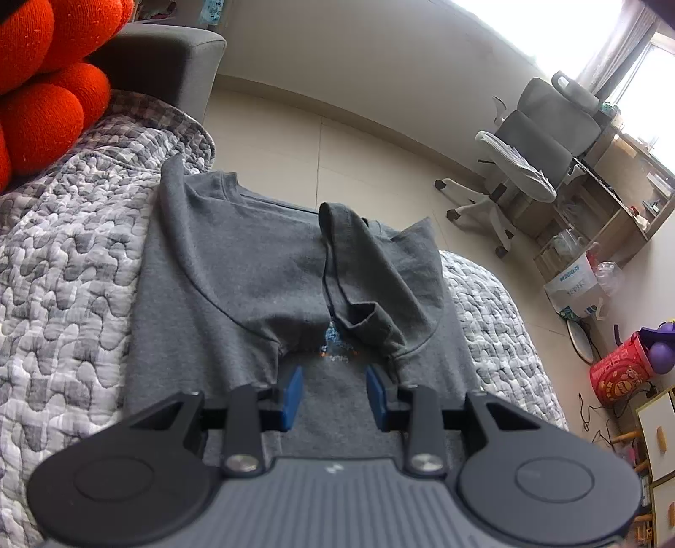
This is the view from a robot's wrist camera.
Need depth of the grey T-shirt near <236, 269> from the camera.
249 millimetres
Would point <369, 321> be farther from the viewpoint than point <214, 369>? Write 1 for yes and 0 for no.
1
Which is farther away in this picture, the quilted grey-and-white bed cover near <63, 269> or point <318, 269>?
point <318, 269>
